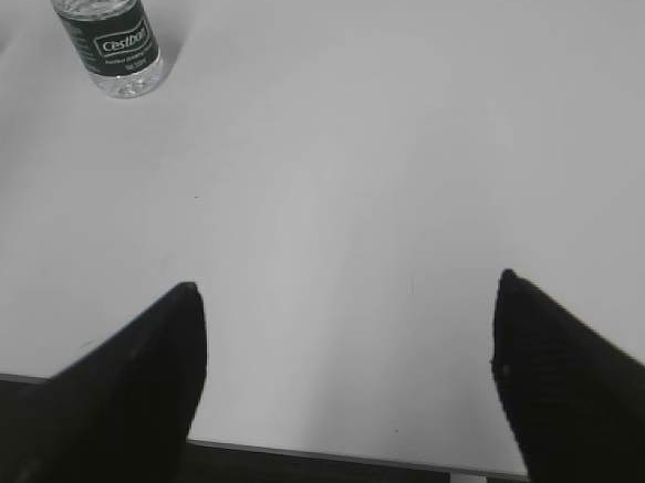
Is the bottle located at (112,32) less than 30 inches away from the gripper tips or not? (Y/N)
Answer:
Y
